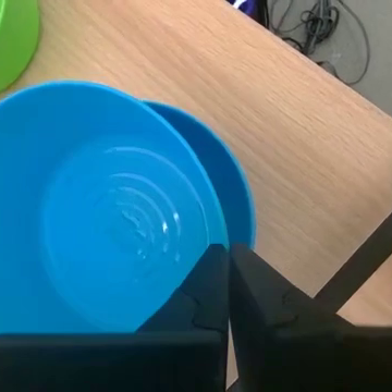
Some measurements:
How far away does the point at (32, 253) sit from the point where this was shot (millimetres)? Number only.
165
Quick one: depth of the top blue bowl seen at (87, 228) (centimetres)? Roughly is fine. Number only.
17
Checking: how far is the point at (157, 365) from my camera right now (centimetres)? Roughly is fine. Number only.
4
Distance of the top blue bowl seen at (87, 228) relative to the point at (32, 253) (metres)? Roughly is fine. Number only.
0.03
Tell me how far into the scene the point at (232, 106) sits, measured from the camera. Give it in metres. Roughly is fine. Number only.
0.21
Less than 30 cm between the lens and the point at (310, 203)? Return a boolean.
True
